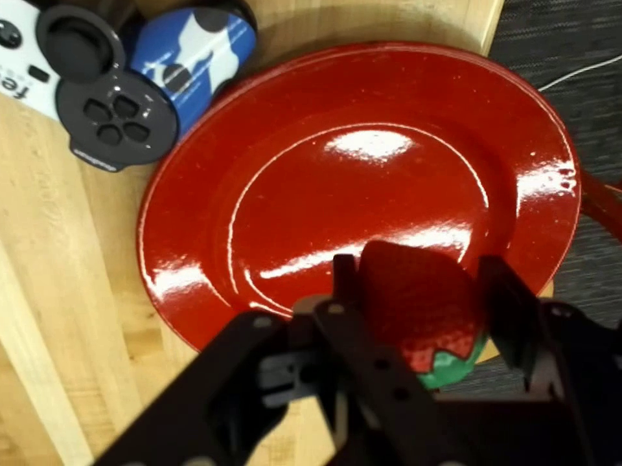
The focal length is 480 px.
(1) How far is the red plate at [334, 187] located from the toy strawberry at [421, 301]? (in millimetres)
Solution: 135mm
(2) Camera distance of the toy strawberry at [421, 301]? (in millimetres)
Solution: 143mm
(3) distance from camera to the red plate at [334, 187]? (in millimetres)
Solution: 268mm
(4) Tell me the distance from the viewpoint to the point at [616, 165]. (in millimetres)
Solution: 1483mm
(5) Would you say the point at [494, 241] or the point at [183, 99] is farther from the camera?
Solution: The point at [494, 241]
(6) Is the point at [359, 96] nearer the camera than the point at [578, 287], or is it the reverse?
Solution: The point at [359, 96]
(7) Compare the depth of the point at [173, 109] and the point at [260, 128]; which is closer to the camera?
Solution: The point at [173, 109]
